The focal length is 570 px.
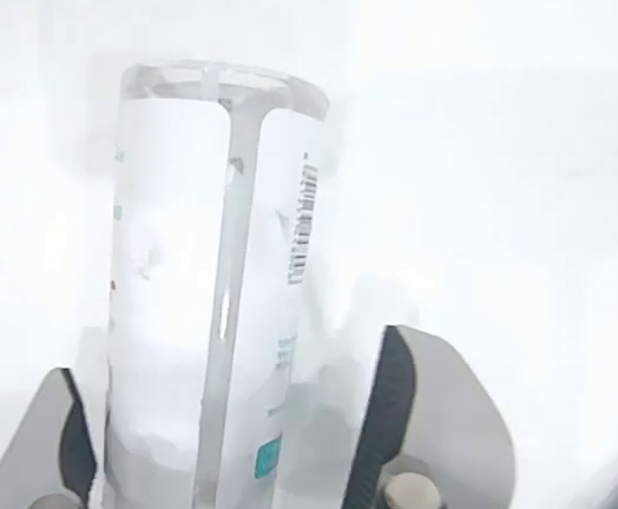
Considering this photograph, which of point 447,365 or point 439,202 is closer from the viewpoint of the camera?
point 447,365

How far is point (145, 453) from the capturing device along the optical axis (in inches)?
4.16

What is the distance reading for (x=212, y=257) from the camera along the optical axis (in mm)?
101

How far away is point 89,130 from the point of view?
138mm

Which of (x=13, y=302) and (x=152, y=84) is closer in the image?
(x=152, y=84)

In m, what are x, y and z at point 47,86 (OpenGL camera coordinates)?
(-0.063, 0.039, -0.137)

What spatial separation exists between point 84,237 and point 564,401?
12.8cm

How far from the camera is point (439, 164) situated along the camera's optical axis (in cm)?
14.0

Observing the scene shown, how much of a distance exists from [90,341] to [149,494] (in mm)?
52

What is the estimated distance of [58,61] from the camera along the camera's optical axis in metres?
0.14

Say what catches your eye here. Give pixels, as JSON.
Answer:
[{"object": "clear bottle", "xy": [206, 276]}]

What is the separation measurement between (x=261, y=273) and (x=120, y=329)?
0.03 meters

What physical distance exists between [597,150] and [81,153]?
0.12m

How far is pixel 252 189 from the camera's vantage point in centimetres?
10.0

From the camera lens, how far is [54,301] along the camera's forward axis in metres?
0.14

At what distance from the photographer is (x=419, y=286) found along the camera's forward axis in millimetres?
143

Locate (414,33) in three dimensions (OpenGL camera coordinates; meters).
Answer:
(0.023, 0.048, -0.136)

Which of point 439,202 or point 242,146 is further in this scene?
point 439,202
